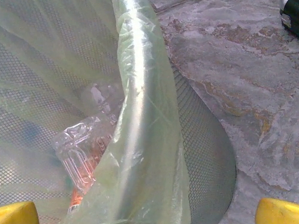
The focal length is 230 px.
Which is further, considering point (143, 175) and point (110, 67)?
point (110, 67)

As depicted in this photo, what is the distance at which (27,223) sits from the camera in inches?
3.29

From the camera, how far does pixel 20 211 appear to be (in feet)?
0.26

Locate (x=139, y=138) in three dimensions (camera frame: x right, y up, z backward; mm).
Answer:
(-3, -8, -72)

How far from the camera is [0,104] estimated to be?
0.851 ft

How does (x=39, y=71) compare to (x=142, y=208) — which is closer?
(x=142, y=208)

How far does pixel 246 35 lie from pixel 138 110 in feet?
1.16

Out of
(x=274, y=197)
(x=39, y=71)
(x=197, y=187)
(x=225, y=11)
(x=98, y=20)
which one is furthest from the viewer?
(x=225, y=11)

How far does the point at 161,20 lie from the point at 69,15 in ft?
0.97

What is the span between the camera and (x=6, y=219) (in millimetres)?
72

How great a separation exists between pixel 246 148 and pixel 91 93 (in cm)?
22.0

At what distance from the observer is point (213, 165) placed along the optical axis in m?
0.20

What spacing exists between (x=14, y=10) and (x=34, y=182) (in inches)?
7.63

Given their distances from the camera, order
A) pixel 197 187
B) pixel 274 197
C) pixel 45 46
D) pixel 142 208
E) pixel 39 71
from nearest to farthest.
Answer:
1. pixel 142 208
2. pixel 197 187
3. pixel 45 46
4. pixel 39 71
5. pixel 274 197

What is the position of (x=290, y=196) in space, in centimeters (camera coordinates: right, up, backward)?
(17.0, -10.2, -27.9)

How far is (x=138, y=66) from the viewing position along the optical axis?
0.257 feet

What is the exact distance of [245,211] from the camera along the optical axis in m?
0.30

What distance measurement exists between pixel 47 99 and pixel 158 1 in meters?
0.32

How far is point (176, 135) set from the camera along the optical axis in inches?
3.52

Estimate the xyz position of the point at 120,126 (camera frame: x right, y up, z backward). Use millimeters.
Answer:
(-9, -5, -73)

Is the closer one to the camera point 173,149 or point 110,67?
point 173,149

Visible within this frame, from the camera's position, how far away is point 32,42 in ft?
0.75
